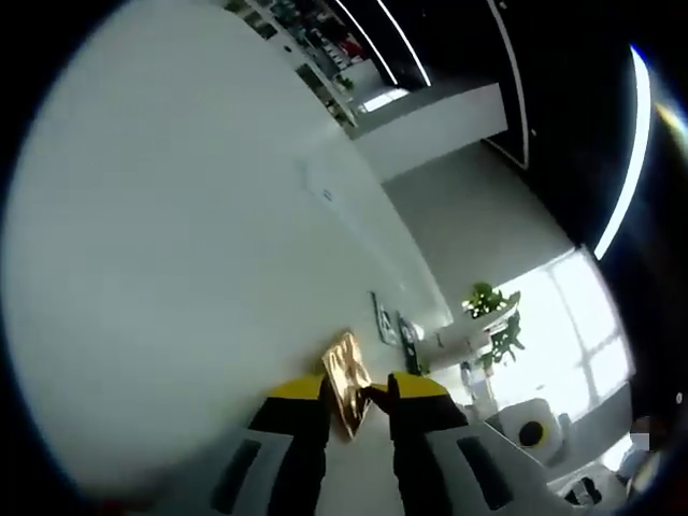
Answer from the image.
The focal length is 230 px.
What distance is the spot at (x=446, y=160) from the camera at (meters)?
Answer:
About 2.89 meters.
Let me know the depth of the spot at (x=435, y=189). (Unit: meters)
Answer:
About 2.81 meters.
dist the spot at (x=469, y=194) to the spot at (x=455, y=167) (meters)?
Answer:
About 0.54 meters.
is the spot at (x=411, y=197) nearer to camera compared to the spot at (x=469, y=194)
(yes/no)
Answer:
No.
